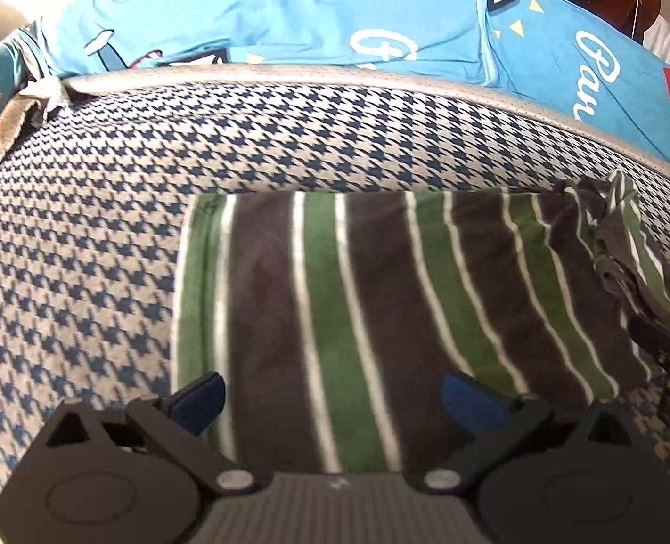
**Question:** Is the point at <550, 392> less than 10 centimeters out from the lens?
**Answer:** Nope

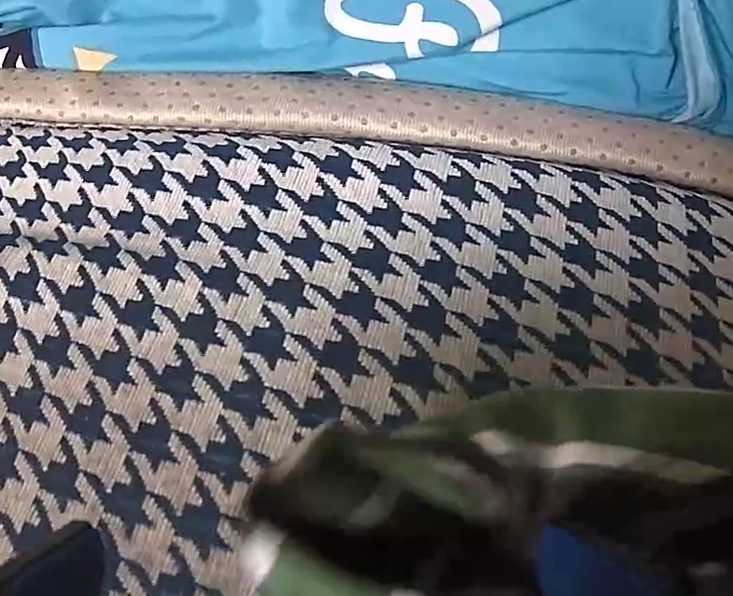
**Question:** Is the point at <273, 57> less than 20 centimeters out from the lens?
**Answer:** Nope

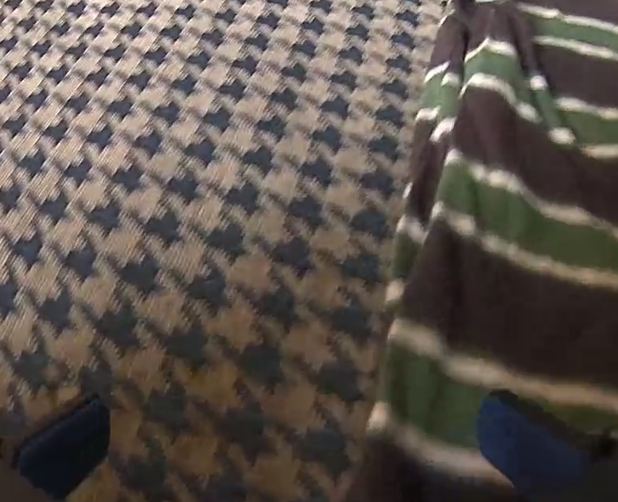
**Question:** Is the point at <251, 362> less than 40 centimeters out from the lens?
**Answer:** Yep

